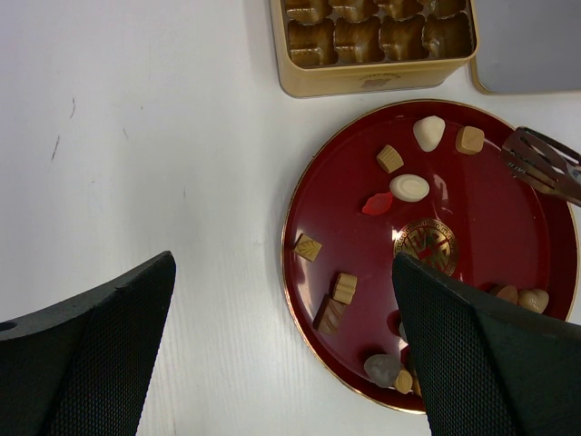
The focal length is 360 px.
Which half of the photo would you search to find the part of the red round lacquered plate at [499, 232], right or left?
Right
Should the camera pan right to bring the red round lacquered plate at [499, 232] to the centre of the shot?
Yes
